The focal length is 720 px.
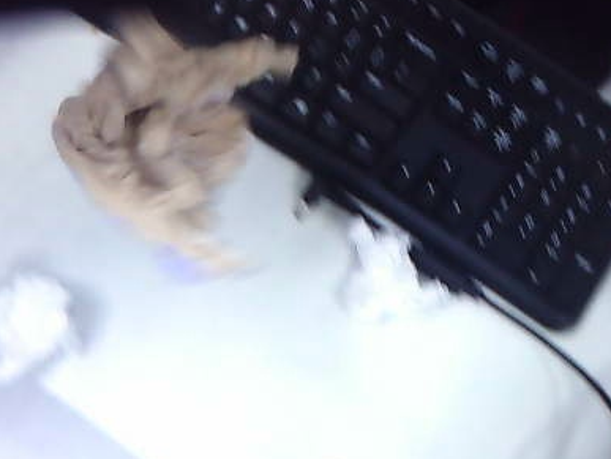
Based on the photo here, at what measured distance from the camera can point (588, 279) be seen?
16.67 inches

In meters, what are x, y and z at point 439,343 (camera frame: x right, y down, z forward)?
(0.080, 0.068, 0.423)

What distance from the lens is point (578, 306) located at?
420 mm

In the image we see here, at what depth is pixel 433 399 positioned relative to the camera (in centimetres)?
41.1

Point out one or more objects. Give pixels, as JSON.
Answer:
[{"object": "lifted tan ball", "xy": [160, 139]}]

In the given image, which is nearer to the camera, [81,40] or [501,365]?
[501,365]

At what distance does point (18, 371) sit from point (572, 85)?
1.216ft

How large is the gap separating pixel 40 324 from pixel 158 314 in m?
0.06

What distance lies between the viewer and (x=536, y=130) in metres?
0.45

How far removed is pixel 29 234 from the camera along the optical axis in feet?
1.40

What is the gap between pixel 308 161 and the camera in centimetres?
44.7

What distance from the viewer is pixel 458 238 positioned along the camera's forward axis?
0.43 m

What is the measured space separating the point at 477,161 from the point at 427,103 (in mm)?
49

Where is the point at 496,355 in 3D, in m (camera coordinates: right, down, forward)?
(0.114, 0.076, 0.423)

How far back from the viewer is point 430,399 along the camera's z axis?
41.1cm

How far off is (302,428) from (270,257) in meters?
0.10

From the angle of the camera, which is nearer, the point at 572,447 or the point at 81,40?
the point at 572,447
